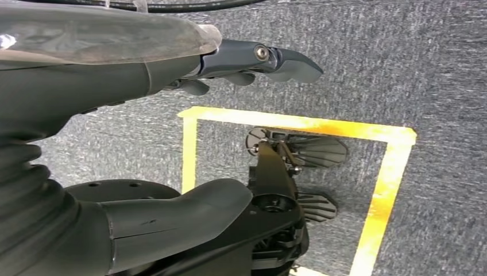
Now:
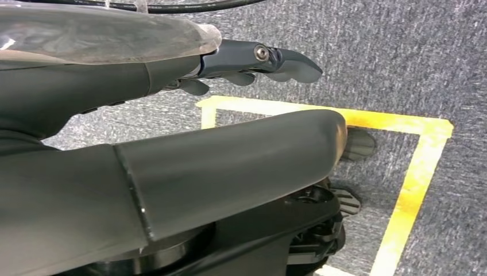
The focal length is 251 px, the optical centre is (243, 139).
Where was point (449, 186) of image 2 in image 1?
[416, 190]
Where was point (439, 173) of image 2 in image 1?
[406, 178]
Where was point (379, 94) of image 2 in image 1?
[348, 104]
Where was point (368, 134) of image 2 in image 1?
[340, 142]
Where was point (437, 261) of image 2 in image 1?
[409, 262]
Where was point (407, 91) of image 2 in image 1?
[373, 101]
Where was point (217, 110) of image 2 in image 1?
[198, 120]
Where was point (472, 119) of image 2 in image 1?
[432, 127]
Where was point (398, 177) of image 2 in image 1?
[370, 183]
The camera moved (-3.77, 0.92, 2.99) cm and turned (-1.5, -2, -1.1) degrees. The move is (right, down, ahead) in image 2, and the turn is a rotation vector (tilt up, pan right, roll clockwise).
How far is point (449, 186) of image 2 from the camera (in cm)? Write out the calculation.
Same point in image 1: (416, 190)
Lens distortion: small
With the camera's turn undone = (416, 190) rotated by (1.5, 2, 1.1) degrees = (427, 188)
Parallax in x = 427 - 449 = -22 px
Pixels from centre = 427 - 243 = 184 px
Depth = (focal length · move right - pixels from centre · move ahead) / parallax = (251 · (-3.77) - 184 · 2.99) / (-22) = (-946.27 - 550.16) / (-22) = -1496.43 / (-22) = 68.0 cm
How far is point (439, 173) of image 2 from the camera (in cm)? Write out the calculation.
Same point in image 1: (406, 178)
Lens distortion: small
With the camera's turn undone = (406, 178) rotated by (1.5, 2, 1.1) degrees = (417, 175)
Parallax in x = 417 - 439 = -22 px
Pixels from centre = 417 - 243 = 174 px
Depth = (focal length · move right - pixels from centre · move ahead) / parallax = (251 · (-3.77) - 174 · 2.99) / (-22) = (-946.27 - 520.26) / (-22) = -1466.53 / (-22) = 66.7 cm
